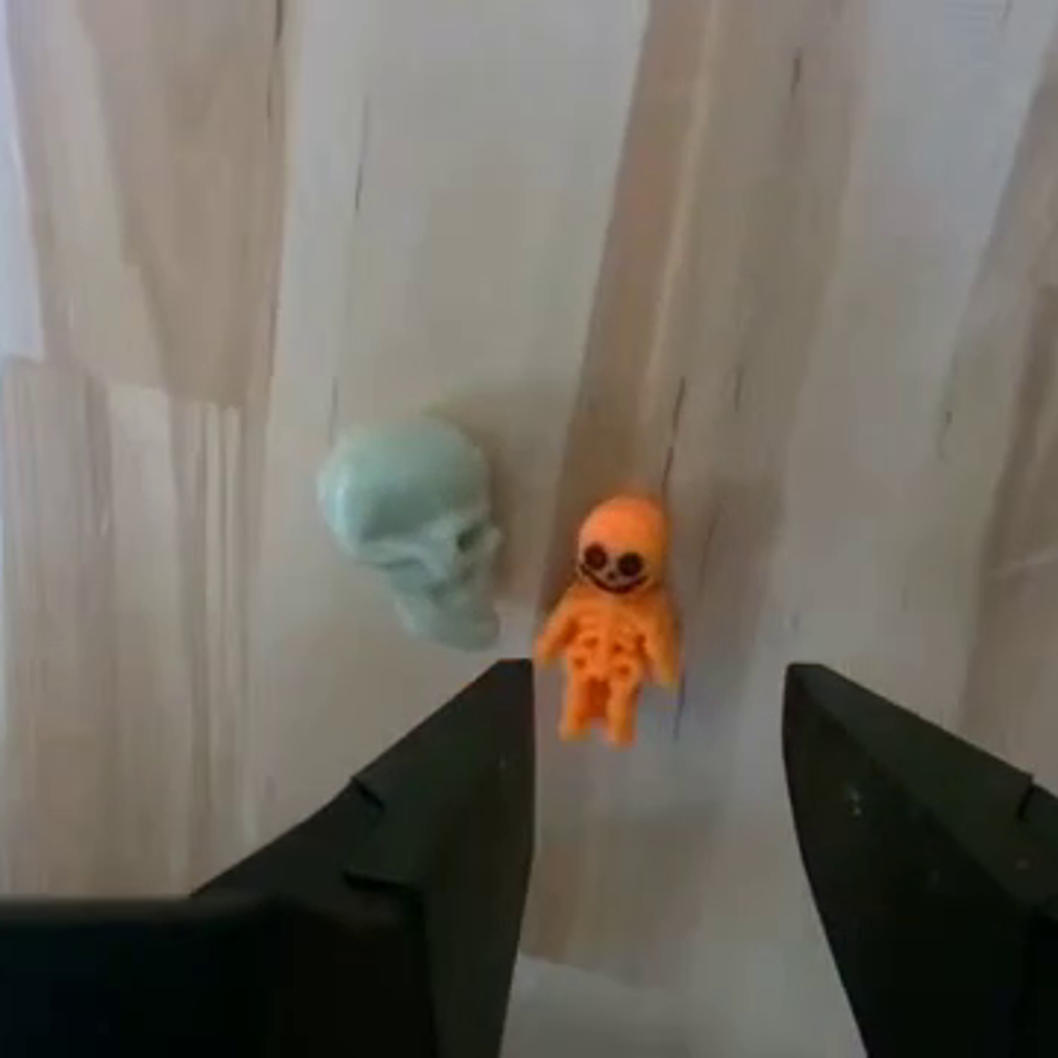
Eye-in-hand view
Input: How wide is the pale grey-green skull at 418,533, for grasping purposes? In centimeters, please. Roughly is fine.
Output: 2 cm
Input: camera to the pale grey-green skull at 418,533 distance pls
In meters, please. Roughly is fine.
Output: 0.13 m
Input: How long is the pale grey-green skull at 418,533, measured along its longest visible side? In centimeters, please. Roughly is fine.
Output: 3 cm
